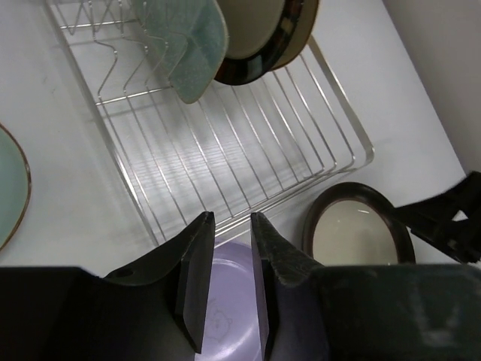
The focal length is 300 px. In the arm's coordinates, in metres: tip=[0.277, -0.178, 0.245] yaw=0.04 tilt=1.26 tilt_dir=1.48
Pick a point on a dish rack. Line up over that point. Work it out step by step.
Dish rack: at (233, 153)
Spot straight below the gripper: (163, 258)
Error right in the image ≈ 0.086 m
Error up in the image ≈ 0.152 m
Image right, in the arm's axes = (cos(yaw), sin(yaw)) = (cos(0.04), sin(0.04)) = (0.999, 0.040)
Image up, in the arm's axes = (-sin(yaw), cos(yaw)) = (-0.040, 0.999)
Move = error right × image right + error up × image up = 0.086 × (0.999, 0.040) + 0.152 × (-0.040, 0.999) = (0.080, 0.155) m
New position = tip + move = (0.277, -0.178) + (0.080, 0.155) = (0.357, -0.023) m
Length of the move = √(0.080² + 0.155²) = 0.174 m
Lined up before moving (within 0.02 m)? 0.174 ≥ 0.02, so no
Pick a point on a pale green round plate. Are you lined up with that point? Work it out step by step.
Pale green round plate: at (16, 180)
Spot straight below the gripper: (163, 258)
Error right in the image ≈ -0.159 m
Error up in the image ≈ 0.071 m
Image right, in the arm's axes = (cos(yaw), sin(yaw)) = (cos(0.04), sin(0.04)) = (0.999, 0.040)
Image up, in the arm's axes = (-sin(yaw), cos(yaw)) = (-0.040, 0.999)
Move = error right × image right + error up × image up = -0.159 × (0.999, 0.040) + 0.071 × (-0.040, 0.999) = (-0.162, 0.065) m
New position = tip + move = (0.277, -0.178) + (-0.162, 0.065) = (0.115, -0.113) m
Length of the move = √((-0.162)² + 0.065²) = 0.175 m
Lined up (within 0.02 m)? 0.175 ≥ 0.02, so no
